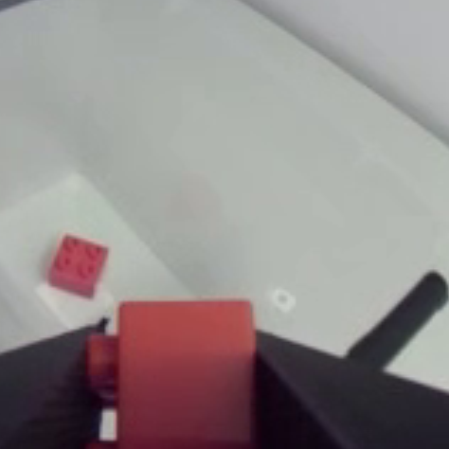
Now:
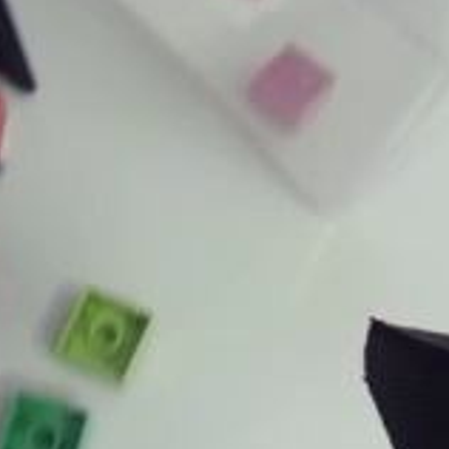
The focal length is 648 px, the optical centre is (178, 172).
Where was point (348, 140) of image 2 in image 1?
hidden
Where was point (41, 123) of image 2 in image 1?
out of view
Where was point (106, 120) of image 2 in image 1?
out of view
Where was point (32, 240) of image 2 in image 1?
out of view
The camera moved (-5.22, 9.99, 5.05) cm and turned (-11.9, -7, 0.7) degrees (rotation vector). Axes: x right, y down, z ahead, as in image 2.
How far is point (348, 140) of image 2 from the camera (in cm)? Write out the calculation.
Match in image 1: hidden, so can't triangulate
Depth ≈ 26.3 cm
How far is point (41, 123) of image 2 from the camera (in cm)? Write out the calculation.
Match in image 1: out of view, so can't triangulate
Depth ≈ 33.2 cm
